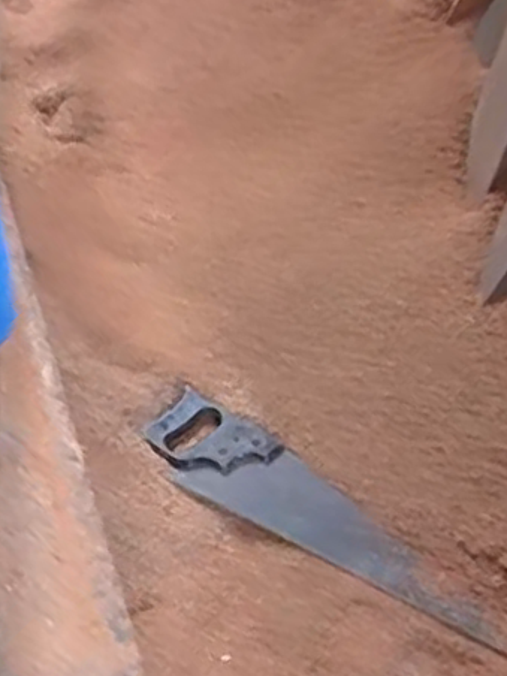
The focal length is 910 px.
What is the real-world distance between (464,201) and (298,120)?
270 mm

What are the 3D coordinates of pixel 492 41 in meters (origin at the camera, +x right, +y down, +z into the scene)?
(0.264, -0.323, 1.042)

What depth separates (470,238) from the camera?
100.1cm

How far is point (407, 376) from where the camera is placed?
38.10 inches

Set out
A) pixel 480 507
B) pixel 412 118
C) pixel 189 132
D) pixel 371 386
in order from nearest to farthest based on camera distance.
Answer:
pixel 480 507 < pixel 371 386 < pixel 412 118 < pixel 189 132

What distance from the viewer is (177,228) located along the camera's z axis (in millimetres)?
1187

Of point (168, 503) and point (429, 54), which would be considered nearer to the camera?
point (168, 503)

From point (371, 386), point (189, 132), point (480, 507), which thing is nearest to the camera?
point (480, 507)

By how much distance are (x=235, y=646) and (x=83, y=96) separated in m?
0.886

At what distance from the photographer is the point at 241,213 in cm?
115.4

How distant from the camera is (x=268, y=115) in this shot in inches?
48.10

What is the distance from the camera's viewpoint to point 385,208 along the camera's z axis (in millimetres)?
1073

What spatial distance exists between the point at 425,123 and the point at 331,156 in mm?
120

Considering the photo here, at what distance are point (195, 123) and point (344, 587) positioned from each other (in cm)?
69.4

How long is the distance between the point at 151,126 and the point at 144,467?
573 millimetres

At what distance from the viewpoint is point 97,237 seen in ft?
3.755

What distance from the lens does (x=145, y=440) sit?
986 millimetres

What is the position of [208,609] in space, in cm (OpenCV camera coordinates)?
(-4.5, 27.4, 89.0)

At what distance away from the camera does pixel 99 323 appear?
1.034 m

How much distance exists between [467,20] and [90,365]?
592 mm

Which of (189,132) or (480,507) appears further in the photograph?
(189,132)

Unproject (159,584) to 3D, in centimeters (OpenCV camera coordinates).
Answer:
(-9.5, 24.7, 88.7)

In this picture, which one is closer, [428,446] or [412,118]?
[428,446]
